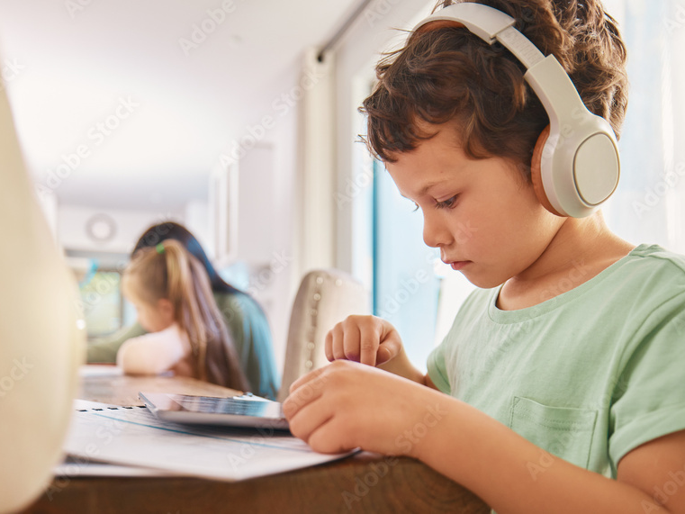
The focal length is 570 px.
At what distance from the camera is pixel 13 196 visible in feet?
0.80

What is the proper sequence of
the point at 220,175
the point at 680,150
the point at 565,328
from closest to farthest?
the point at 565,328 → the point at 680,150 → the point at 220,175

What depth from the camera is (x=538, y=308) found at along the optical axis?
2.29 feet

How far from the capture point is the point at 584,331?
0.60 metres

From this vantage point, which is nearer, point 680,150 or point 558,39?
point 558,39

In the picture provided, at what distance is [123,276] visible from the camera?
2.48 m

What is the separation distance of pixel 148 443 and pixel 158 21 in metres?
2.71

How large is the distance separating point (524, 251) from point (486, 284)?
72 millimetres

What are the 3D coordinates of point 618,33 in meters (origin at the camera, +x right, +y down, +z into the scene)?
(0.36, -0.29, 0.75)

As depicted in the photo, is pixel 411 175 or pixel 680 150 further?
pixel 680 150

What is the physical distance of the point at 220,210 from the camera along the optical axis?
474cm

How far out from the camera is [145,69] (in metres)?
3.14

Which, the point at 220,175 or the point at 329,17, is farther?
the point at 220,175

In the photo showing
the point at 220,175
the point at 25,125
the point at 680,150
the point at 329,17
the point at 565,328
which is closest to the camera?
the point at 565,328

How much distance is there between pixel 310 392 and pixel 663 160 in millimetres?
1043

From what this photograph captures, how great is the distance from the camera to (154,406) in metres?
0.45

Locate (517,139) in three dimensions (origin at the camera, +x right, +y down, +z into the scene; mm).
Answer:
(199, -134, 656)

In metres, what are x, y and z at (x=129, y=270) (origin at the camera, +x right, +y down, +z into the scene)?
(-0.89, 0.06, 2.34)

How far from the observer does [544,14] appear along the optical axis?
648 millimetres

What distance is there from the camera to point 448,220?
680 mm

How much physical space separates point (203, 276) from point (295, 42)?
139 centimetres

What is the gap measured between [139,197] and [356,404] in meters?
6.41

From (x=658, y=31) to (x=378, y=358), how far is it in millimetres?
967
